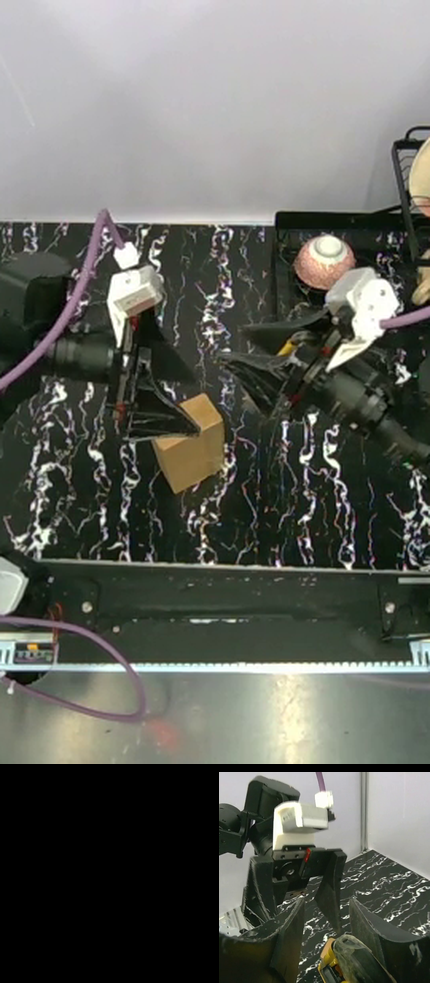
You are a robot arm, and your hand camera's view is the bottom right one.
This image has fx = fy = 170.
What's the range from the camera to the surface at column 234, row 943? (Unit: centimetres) 3.3 centimetres
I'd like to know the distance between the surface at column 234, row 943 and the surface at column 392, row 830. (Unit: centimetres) 89.2 centimetres
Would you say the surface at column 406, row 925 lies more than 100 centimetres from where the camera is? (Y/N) N
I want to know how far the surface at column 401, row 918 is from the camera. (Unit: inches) 24.6 inches
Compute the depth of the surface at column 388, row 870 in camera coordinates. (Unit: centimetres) 84.1 centimetres
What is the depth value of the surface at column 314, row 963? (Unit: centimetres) 8.5 centimetres
